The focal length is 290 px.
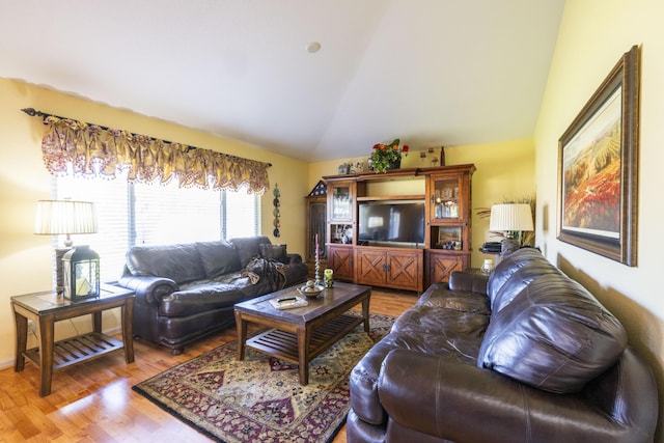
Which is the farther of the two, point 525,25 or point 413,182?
point 413,182

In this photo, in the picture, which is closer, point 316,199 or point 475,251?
point 475,251

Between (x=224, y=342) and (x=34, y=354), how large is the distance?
4.62 ft

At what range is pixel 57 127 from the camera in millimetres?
2662

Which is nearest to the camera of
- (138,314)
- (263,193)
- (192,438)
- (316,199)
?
(192,438)

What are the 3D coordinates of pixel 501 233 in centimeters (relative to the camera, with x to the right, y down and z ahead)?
(243, 18, 421)

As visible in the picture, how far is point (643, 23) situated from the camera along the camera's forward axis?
1151 mm

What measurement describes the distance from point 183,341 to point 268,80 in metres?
2.96

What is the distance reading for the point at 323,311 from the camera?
2309mm

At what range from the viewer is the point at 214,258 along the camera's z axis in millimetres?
3771

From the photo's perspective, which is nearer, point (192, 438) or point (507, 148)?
point (192, 438)

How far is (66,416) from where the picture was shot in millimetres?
1822

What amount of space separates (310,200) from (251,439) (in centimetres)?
459

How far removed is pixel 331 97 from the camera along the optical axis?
4188 millimetres

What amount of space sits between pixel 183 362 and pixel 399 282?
3.12 m

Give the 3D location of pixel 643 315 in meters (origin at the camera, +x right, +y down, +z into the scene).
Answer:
(1.17, 0.35, 1.10)

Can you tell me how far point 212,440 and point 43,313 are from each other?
149cm

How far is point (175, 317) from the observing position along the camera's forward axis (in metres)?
2.62

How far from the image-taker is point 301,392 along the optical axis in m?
2.03

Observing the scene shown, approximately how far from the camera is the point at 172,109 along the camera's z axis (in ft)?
11.3

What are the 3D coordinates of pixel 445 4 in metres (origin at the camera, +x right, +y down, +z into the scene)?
(1.10, -2.11, 2.86)

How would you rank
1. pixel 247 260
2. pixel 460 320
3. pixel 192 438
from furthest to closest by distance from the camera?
pixel 247 260, pixel 460 320, pixel 192 438

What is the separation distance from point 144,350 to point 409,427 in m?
2.60
